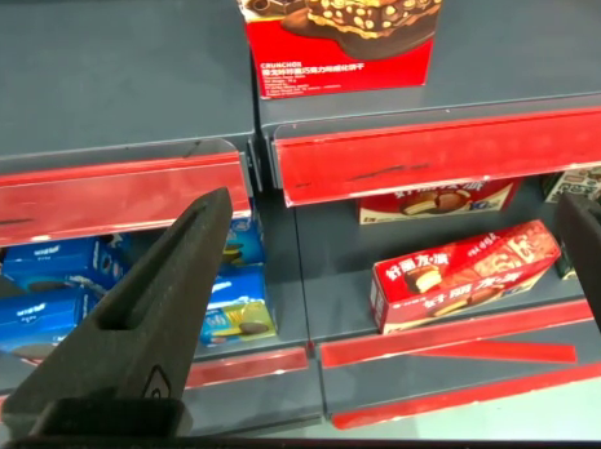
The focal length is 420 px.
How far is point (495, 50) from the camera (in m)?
0.253
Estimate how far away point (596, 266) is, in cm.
10.2
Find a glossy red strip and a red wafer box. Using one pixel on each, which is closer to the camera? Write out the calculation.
Glossy red strip: pixel (415, 156), depth: about 23.1 cm
Red wafer box: pixel (453, 276), depth: about 48.0 cm
Depths: 23.1 < 48.0
Closer: glossy red strip
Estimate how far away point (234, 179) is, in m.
0.219
